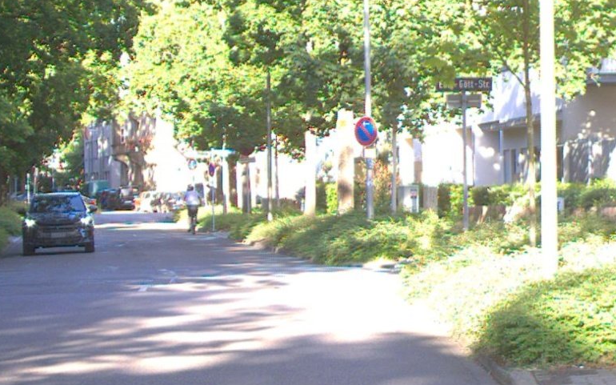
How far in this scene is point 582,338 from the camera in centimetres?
2031

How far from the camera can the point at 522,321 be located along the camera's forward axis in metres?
21.6

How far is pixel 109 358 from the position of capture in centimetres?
2215

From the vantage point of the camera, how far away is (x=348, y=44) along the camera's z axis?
69.8 m

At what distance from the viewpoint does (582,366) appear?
19757 millimetres

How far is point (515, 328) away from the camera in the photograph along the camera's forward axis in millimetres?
22960

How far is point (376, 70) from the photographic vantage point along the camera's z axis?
190 feet

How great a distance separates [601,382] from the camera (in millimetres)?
18992
